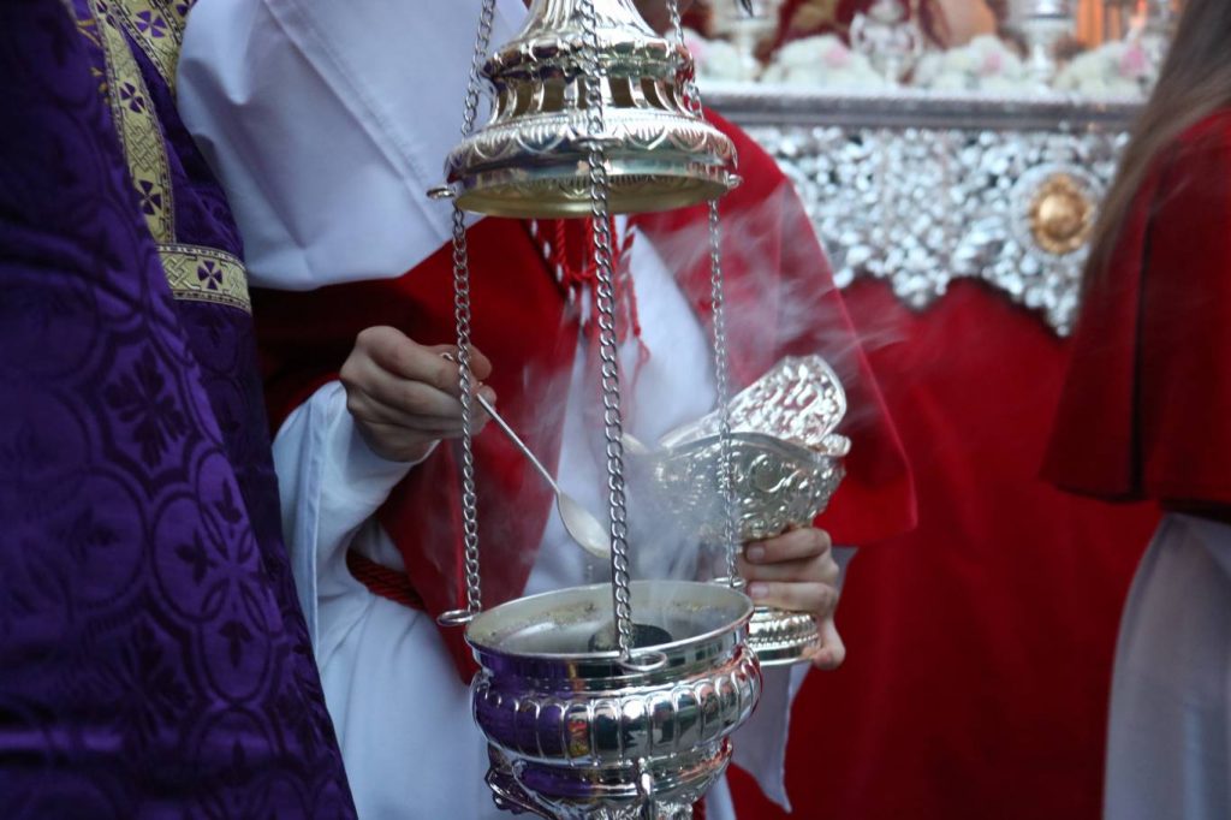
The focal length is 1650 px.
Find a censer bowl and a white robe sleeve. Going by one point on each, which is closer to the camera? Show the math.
Censer bowl: at (612, 702), depth: about 80.4 cm
White robe sleeve: at (327, 498), depth: about 114.5 cm
Depths: 80.4 < 114.5
Closer: censer bowl
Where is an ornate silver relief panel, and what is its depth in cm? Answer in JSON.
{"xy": [945, 188], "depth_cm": 196.8}
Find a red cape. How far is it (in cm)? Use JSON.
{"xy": [549, 346], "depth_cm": 119.1}
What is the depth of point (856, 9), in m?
1.943
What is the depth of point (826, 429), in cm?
110.5
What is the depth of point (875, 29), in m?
1.949
